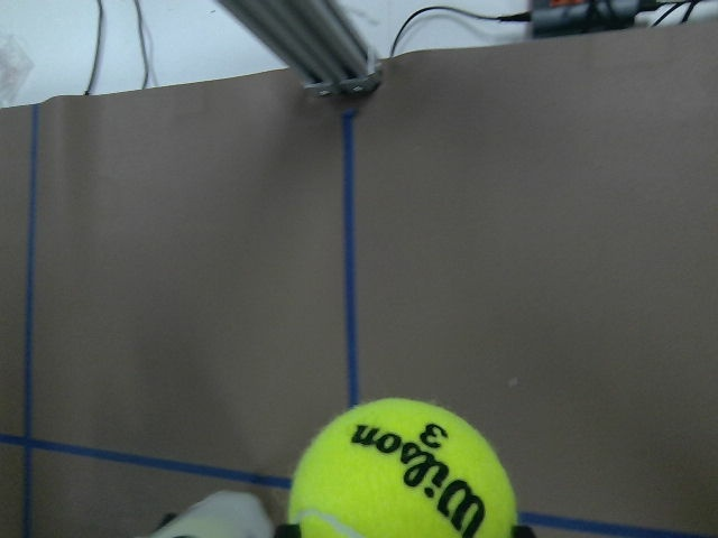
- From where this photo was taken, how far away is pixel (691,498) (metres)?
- 0.370 m
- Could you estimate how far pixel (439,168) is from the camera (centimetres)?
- 44.4 cm
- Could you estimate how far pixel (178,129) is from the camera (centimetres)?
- 52.8 cm
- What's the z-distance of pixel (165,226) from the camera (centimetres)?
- 52.4 cm
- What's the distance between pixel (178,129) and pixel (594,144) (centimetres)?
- 39.1 cm
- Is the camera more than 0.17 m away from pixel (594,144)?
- yes
